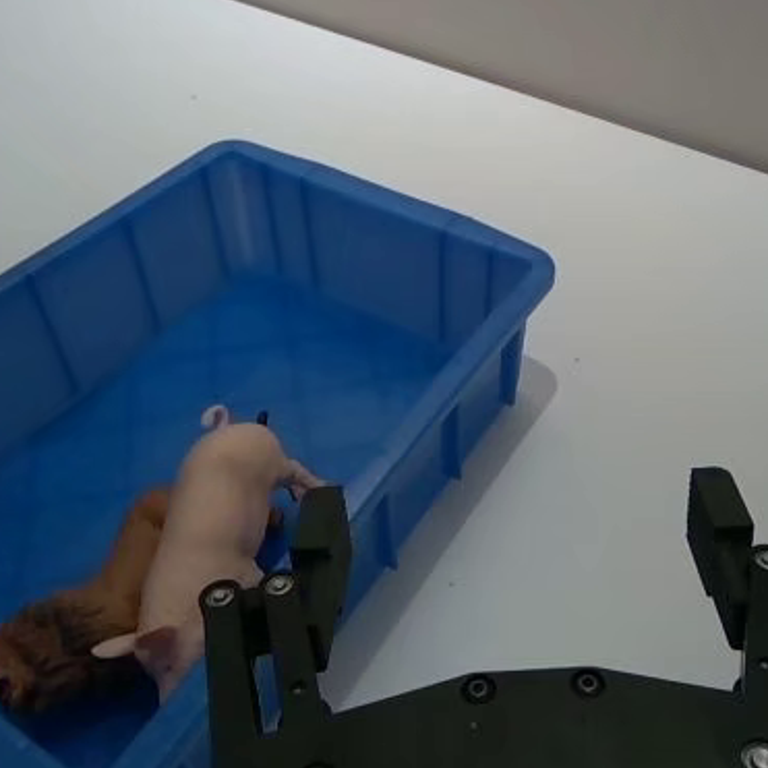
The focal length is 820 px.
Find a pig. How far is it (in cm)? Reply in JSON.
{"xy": [239, 462], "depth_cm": 27.2}
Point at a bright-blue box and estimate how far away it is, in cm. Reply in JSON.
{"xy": [261, 280], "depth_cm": 41.6}
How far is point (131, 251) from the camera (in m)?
0.352
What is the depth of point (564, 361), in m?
0.392
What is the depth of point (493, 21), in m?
0.580
